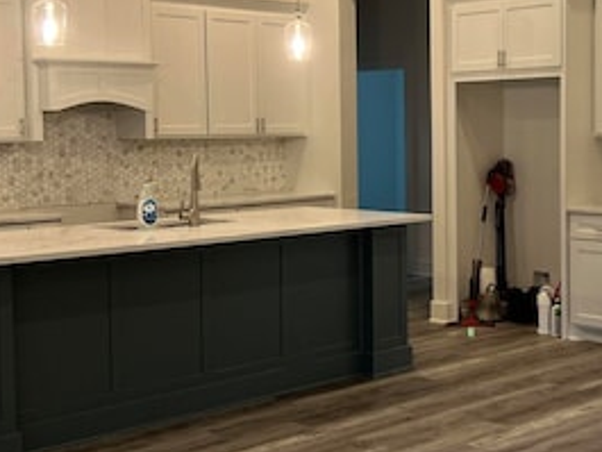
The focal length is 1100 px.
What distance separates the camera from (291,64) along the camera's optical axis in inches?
335

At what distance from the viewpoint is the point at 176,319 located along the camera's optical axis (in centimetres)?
534

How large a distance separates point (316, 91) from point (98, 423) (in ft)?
13.5

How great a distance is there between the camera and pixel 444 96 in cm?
769

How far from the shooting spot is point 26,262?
4.64 metres

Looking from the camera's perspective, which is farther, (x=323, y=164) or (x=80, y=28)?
(x=323, y=164)

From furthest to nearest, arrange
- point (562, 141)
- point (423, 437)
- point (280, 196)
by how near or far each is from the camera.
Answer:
point (280, 196), point (562, 141), point (423, 437)

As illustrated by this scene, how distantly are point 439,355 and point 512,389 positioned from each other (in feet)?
3.16

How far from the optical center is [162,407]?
5.32m

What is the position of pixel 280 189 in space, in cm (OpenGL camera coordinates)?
(-16, 29, -876)

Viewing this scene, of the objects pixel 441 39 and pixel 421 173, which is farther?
pixel 421 173

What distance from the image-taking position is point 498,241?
26.3ft

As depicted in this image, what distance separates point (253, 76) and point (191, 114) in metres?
0.64

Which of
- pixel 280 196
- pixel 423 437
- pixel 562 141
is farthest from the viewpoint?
pixel 280 196

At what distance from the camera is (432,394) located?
578 cm

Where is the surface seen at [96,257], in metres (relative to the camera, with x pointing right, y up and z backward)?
(-0.92, -0.14, -5.04)

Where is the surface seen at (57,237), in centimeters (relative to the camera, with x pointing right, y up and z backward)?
(-111, -5, -517)

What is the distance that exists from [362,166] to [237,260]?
4495mm

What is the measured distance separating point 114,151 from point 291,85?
1.54m

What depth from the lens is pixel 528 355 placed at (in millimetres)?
6664

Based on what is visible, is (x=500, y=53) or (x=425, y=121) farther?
(x=425, y=121)

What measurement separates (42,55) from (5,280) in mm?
2667

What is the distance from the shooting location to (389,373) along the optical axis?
6.20 m
